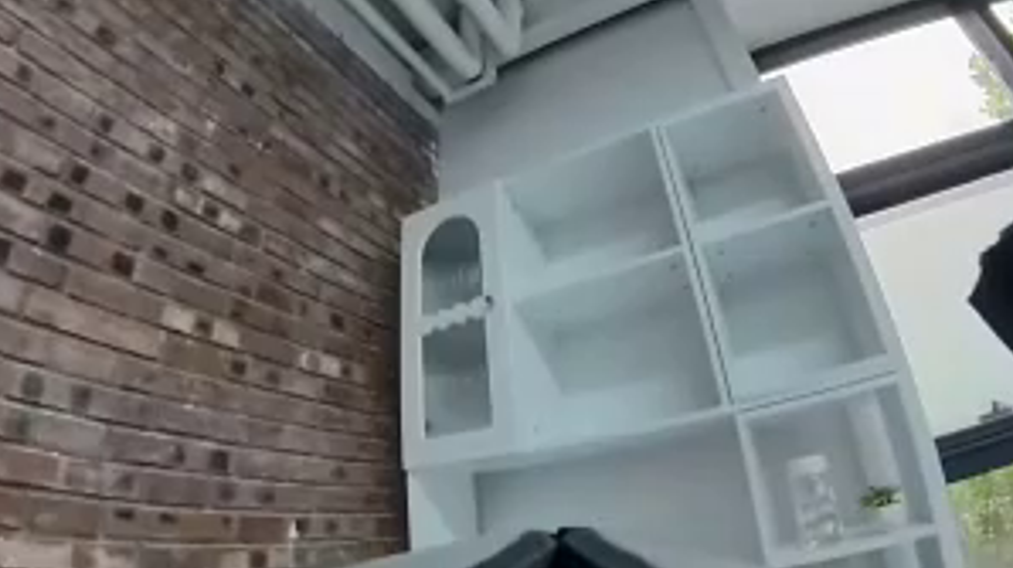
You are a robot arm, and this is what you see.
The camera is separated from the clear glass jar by 727 mm.
